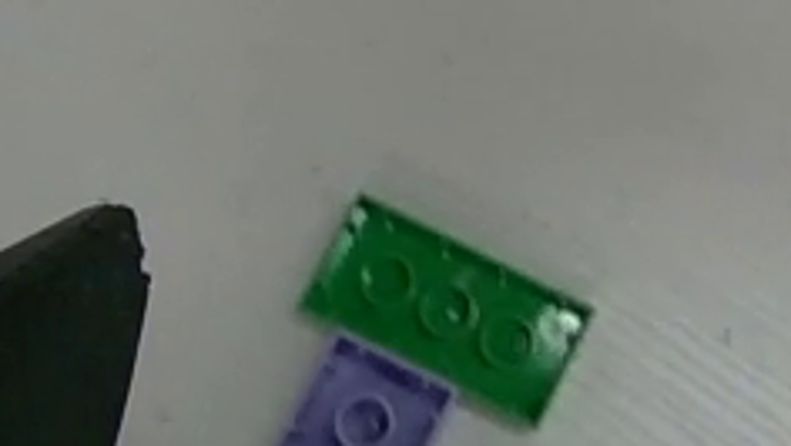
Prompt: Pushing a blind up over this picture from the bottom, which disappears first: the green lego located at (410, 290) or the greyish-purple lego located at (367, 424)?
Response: the greyish-purple lego

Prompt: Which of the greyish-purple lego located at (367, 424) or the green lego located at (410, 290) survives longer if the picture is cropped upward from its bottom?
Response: the green lego

